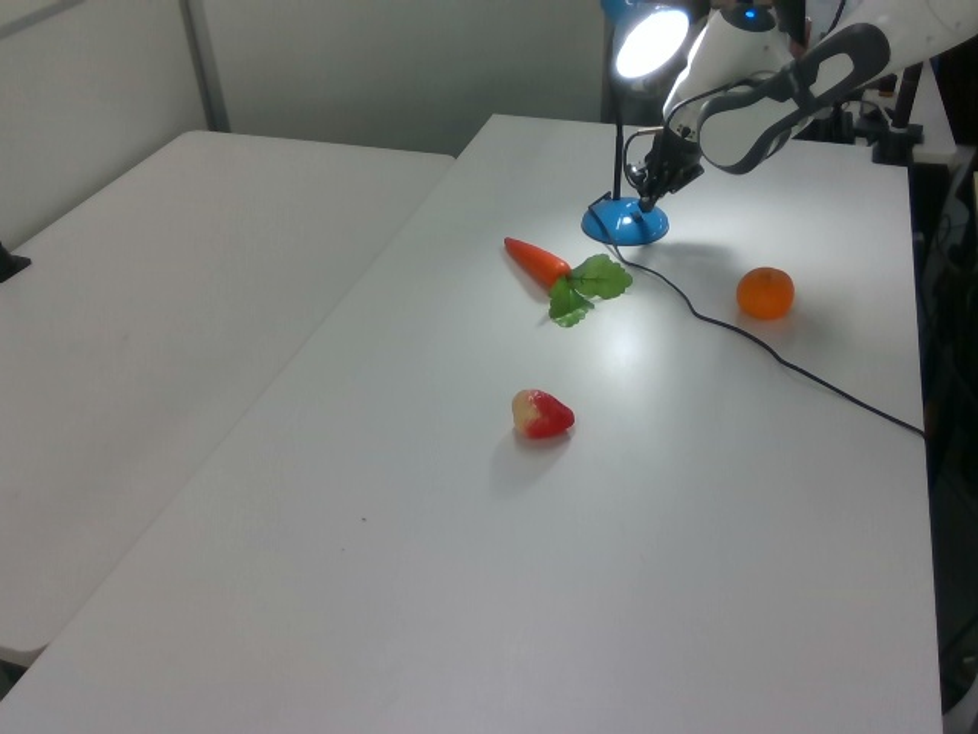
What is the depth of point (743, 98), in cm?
108.7
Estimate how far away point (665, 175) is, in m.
1.348
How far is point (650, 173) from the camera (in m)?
1.350
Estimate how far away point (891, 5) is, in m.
0.961
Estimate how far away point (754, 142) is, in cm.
109.7
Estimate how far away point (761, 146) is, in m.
1.098
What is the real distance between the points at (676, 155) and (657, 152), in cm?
3.0
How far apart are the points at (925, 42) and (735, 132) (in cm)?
21.8
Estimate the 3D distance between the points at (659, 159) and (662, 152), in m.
0.023
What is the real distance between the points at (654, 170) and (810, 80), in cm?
34.3
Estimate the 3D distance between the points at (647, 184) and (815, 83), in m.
0.396
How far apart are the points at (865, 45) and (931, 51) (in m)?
0.069
